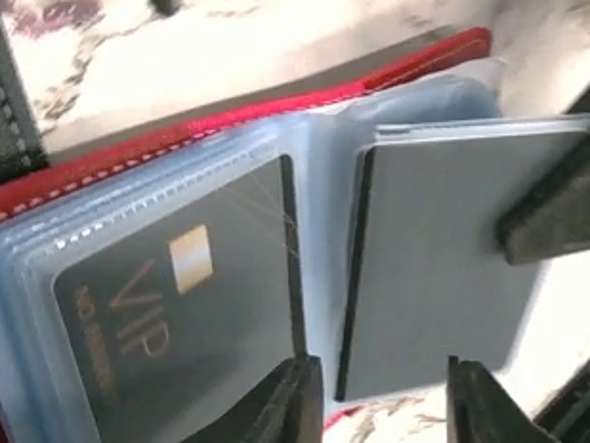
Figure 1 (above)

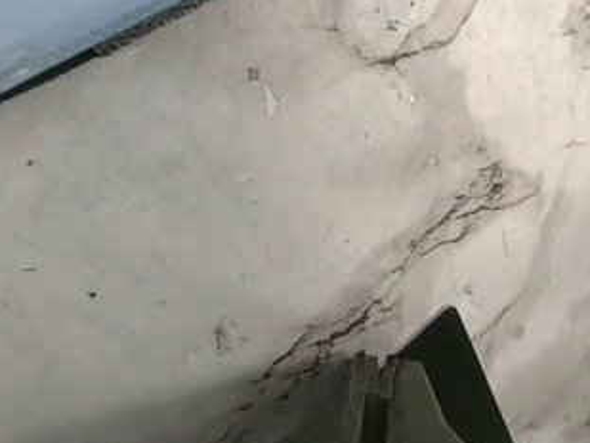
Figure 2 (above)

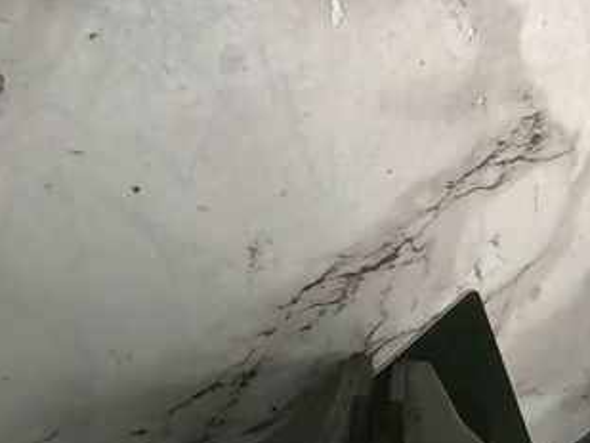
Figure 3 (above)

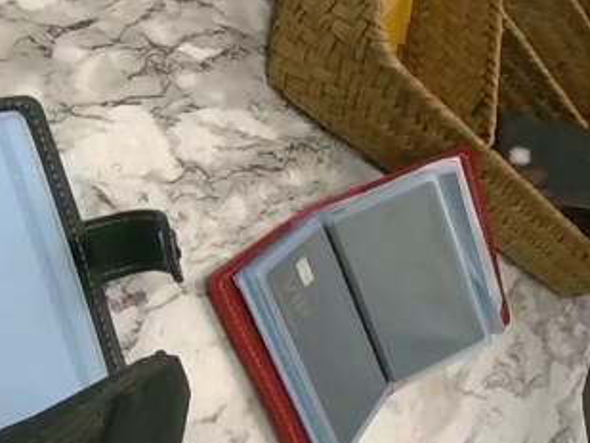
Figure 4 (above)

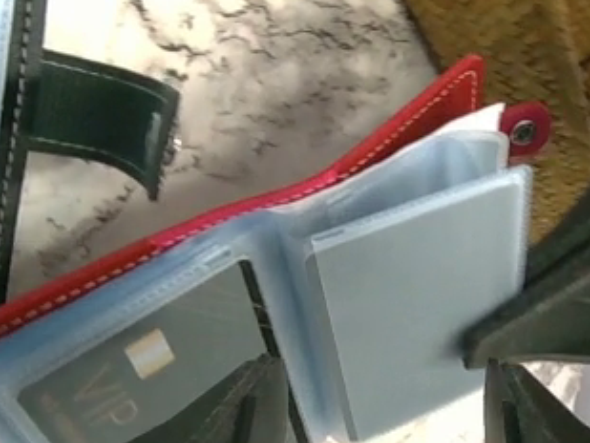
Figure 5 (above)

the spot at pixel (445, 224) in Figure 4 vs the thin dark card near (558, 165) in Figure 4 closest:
The spot at pixel (445, 224) in Figure 4
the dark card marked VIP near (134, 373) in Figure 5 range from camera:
6.7 inches
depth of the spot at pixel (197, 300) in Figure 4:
11.4 inches
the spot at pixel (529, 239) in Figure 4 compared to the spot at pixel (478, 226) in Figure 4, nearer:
The spot at pixel (478, 226) in Figure 4
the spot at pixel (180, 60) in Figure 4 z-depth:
12.0 inches
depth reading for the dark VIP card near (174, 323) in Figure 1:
5.6 inches
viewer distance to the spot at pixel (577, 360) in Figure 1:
14.7 inches
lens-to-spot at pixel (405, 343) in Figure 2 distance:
6.1 inches
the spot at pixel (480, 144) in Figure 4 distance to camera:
13.9 inches
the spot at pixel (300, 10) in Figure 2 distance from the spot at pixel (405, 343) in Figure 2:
2.8 inches
